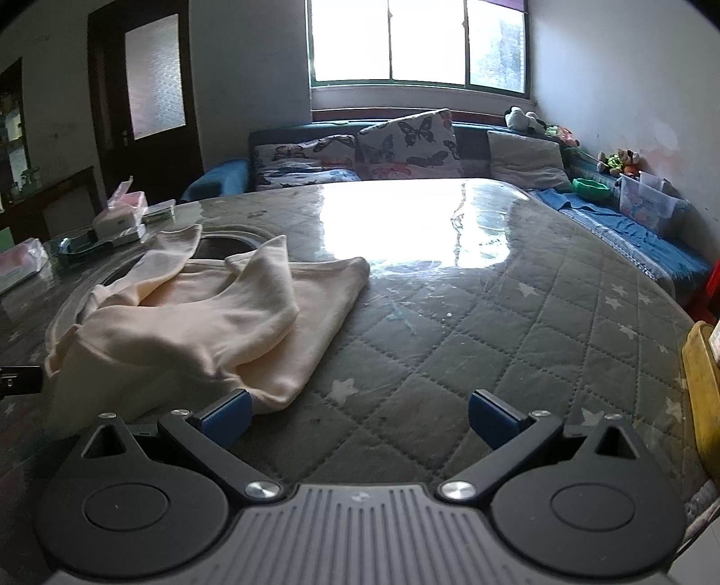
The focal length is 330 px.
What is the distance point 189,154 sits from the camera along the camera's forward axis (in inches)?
80.54

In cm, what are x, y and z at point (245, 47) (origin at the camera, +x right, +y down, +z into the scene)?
(-74.3, -171.6, 156.3)

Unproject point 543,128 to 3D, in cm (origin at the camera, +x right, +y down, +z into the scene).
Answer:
(139.7, -138.9, 197.3)

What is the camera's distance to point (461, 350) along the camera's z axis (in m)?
0.231

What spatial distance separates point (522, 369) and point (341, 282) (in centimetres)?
16.4

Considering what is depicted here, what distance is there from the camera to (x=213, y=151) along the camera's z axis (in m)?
1.908

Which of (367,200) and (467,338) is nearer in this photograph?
(467,338)

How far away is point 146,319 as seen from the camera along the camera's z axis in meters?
0.192

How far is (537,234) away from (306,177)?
1543 millimetres

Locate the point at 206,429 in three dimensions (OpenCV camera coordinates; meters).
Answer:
(-0.045, 0.035, 0.087)

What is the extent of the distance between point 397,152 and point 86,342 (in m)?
2.004

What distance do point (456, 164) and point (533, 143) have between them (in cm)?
64.2

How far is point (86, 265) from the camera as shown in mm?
404

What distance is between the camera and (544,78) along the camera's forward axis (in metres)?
2.184

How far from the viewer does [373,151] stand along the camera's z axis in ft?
6.097

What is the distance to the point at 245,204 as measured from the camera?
55.6cm

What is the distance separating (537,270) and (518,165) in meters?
2.059

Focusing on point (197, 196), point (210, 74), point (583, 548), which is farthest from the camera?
point (210, 74)

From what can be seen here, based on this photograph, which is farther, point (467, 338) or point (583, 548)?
point (467, 338)

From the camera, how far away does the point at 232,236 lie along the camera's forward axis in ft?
1.454

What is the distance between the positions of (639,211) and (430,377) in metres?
2.048

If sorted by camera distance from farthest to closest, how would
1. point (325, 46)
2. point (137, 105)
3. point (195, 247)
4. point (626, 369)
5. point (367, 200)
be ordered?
point (325, 46) > point (137, 105) > point (367, 200) > point (195, 247) > point (626, 369)

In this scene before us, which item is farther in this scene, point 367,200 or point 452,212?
point 367,200
